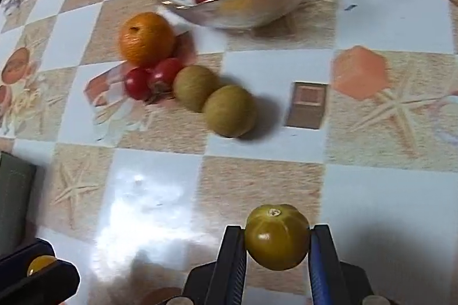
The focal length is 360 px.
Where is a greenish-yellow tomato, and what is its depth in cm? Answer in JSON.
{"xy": [277, 237], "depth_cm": 11.5}
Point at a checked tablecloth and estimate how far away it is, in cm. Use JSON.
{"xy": [401, 193], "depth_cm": 15.7}
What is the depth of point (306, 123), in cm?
18.1
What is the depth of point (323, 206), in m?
0.166
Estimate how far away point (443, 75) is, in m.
0.167
